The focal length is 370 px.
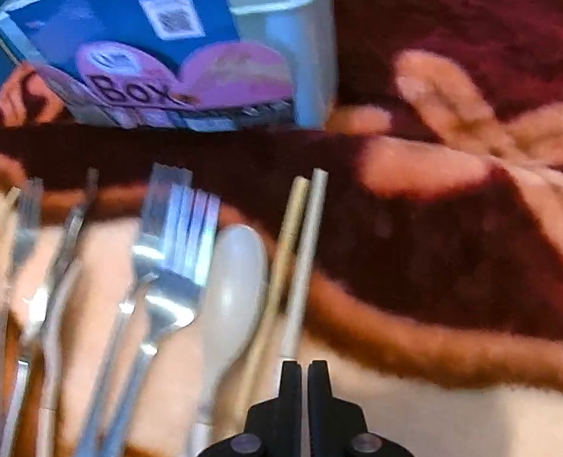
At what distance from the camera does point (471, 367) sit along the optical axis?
12.4 centimetres

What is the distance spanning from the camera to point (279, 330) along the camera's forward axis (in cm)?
14.5

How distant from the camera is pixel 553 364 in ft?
0.380

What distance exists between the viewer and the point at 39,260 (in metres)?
0.186

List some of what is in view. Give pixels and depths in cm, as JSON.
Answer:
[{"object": "spoon", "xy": [234, 288], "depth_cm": 14.2}]

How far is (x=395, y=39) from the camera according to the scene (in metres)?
0.218

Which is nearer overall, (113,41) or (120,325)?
(113,41)

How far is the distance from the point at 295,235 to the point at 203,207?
0.147ft

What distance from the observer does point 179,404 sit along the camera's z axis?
0.454ft

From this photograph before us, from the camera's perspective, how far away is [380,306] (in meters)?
0.142

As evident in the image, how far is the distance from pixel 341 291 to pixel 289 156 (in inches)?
2.92

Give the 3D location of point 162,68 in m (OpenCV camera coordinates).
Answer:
(-0.055, -0.075, 0.152)

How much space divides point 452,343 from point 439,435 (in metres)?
0.037

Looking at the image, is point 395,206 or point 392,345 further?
point 395,206

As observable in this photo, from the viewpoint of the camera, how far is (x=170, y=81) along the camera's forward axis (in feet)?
0.531

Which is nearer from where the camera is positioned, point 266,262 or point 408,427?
point 408,427

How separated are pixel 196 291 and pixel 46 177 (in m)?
0.153

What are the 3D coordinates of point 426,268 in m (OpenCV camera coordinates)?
(0.061, 0.016, 0.145)
